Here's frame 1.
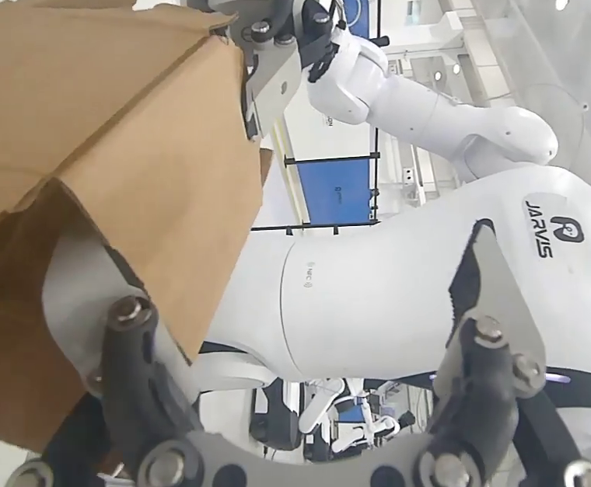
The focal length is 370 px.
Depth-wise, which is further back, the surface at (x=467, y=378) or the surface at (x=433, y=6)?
surface at (x=433, y=6)

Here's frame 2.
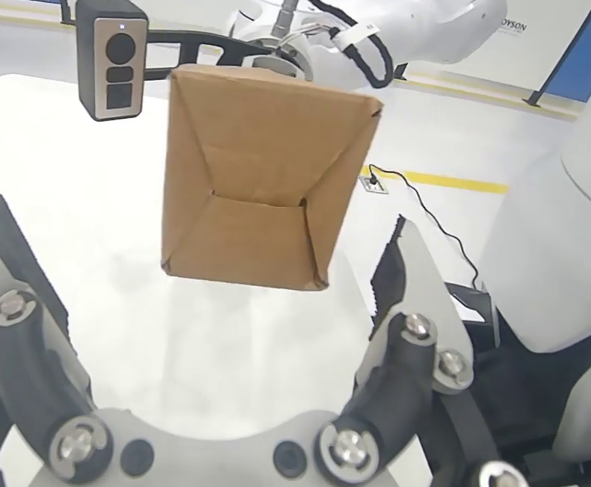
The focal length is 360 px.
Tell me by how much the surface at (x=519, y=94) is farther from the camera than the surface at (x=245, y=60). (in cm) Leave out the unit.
343.9

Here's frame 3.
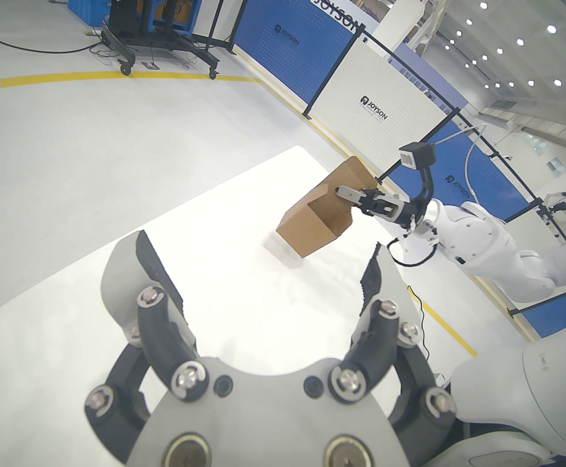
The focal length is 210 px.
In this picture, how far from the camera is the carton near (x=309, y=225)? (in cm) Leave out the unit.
39.8

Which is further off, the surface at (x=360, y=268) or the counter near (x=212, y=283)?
surface at (x=360, y=268)

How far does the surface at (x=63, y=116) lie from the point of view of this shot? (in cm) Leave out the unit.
106.3

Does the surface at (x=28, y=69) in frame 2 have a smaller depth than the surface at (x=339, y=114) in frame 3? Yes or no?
yes

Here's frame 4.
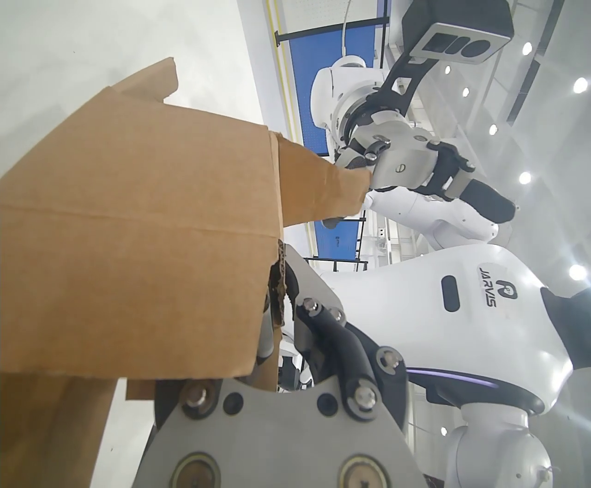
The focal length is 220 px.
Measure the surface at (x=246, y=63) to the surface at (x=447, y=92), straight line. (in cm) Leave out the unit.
713.6

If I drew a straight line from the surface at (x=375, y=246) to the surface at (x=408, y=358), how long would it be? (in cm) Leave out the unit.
487.7

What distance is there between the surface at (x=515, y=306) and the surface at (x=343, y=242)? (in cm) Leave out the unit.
427.6

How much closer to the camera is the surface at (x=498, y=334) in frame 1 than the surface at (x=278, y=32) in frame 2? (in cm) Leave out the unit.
16.3

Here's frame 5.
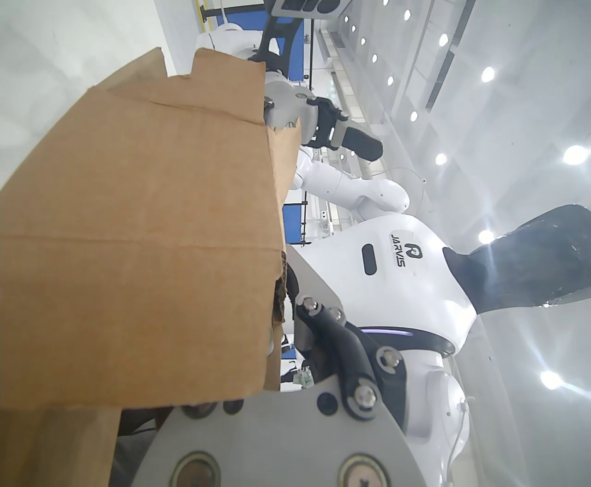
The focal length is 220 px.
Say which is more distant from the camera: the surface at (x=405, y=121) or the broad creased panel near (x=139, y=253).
surface at (x=405, y=121)

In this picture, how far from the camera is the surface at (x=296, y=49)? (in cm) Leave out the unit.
237.1

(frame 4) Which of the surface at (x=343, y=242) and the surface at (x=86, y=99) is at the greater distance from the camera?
surface at (x=343, y=242)

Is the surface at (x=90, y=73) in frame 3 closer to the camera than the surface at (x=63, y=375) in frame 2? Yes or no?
no

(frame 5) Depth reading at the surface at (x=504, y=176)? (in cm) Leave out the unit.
323.4

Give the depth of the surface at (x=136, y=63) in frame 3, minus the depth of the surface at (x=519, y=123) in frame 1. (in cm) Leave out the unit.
117.8

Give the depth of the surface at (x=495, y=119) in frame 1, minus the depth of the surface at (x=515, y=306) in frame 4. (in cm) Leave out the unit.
19.7

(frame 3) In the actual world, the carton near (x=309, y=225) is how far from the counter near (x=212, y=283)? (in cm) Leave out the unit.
20.1

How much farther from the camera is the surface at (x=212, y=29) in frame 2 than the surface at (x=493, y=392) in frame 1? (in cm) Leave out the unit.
263.4

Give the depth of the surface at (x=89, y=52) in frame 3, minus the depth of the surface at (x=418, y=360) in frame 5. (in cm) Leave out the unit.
108.4

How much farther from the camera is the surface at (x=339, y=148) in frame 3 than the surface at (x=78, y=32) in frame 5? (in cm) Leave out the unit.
264.2

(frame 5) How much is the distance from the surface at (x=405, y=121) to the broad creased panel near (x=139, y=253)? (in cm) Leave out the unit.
637.4

